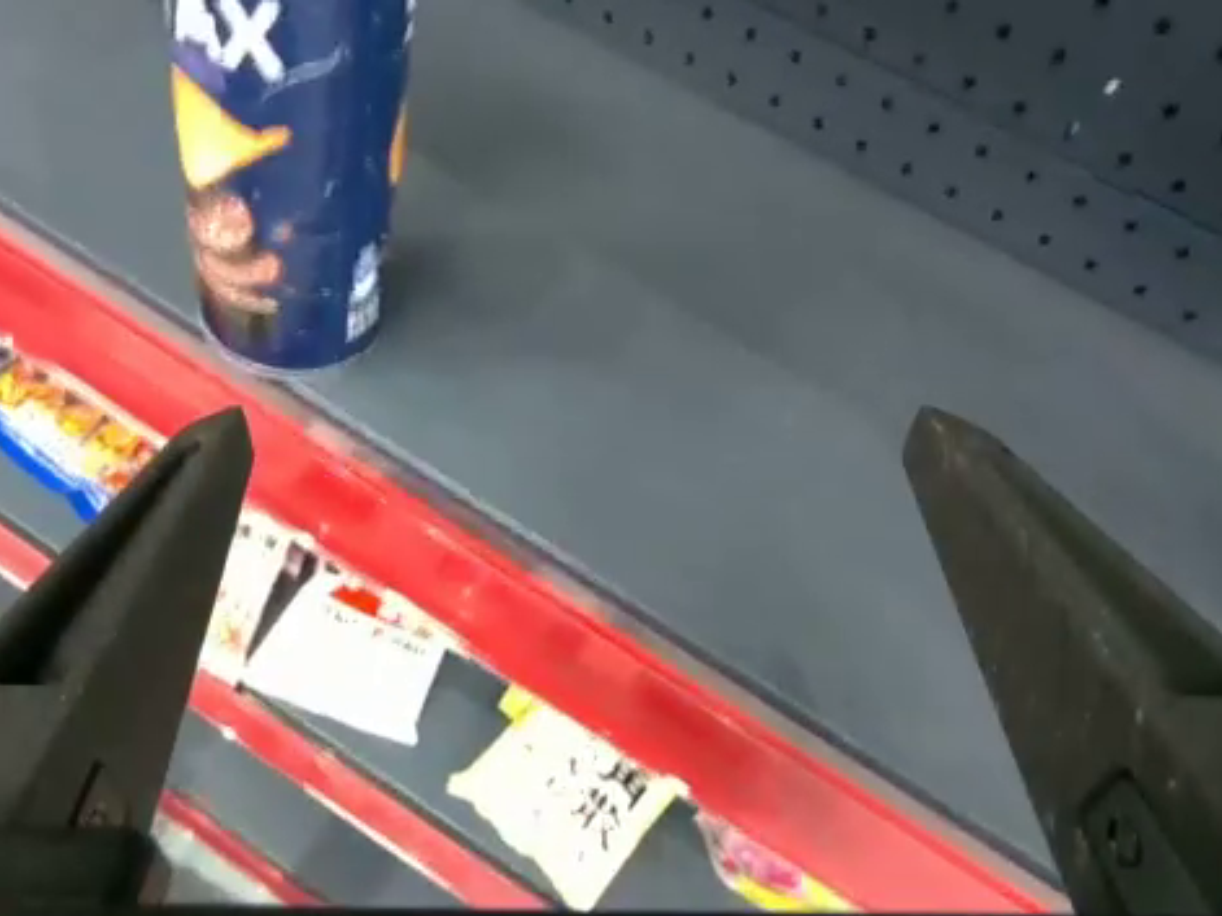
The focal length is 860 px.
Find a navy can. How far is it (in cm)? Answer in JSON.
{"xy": [289, 68], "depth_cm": 18.6}
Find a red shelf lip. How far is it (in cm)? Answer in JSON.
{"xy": [883, 855], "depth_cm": 26.0}
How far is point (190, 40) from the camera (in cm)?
18.6
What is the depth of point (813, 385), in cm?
34.9
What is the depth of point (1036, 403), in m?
0.372
